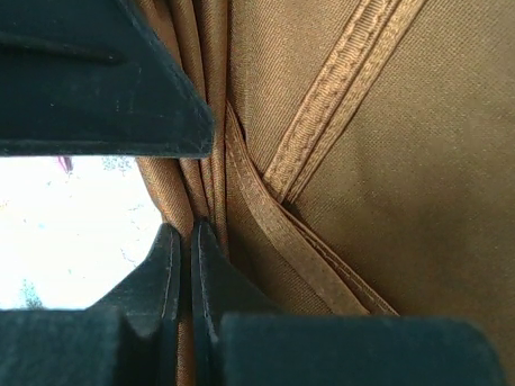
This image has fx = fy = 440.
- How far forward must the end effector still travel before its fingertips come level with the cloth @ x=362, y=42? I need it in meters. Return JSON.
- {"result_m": 0.009}
